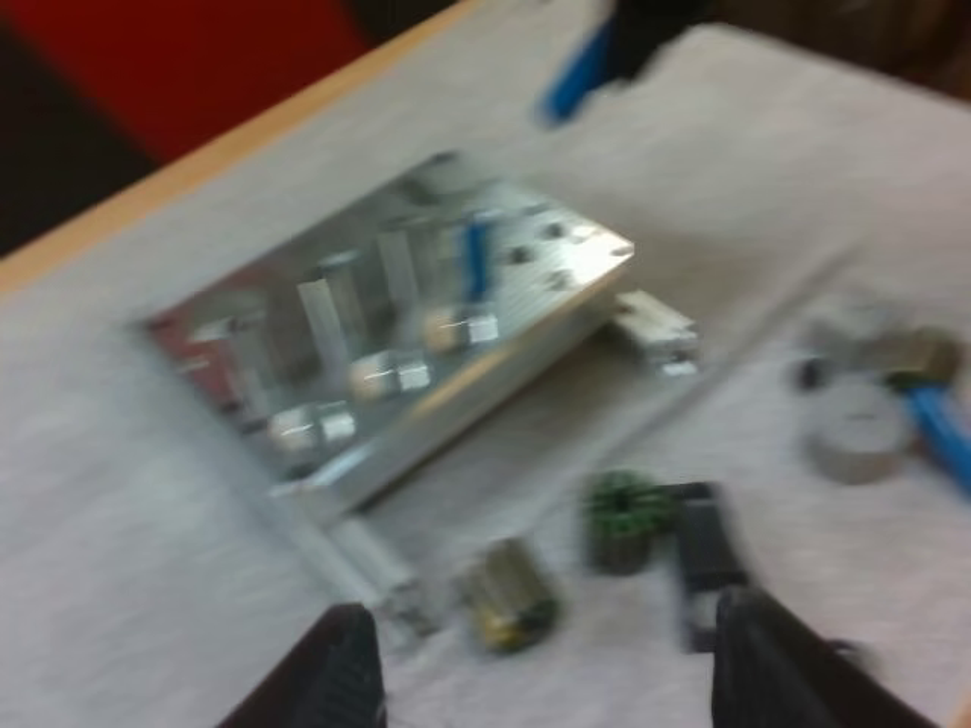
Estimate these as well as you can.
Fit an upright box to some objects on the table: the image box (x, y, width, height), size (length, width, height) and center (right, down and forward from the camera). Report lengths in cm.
green round part: [584, 470, 91, 105], [4.0, 3.8, 3.9], [7.0, 8.2, 45.0] cm
black plastic part: [671, 482, 83, 172], [8.2, 3.3, 1.5], [10.9, 9.7, 44.4] cm
grey metal cylinder: [803, 378, 113, 106], [4.9, 4.7, 2.8], [19.1, 3.9, 47.6] cm
silver metal block: [156, 153, 478, 357], [23.7, 17.4, 9.3], [-5.3, -3.5, 54.9] cm

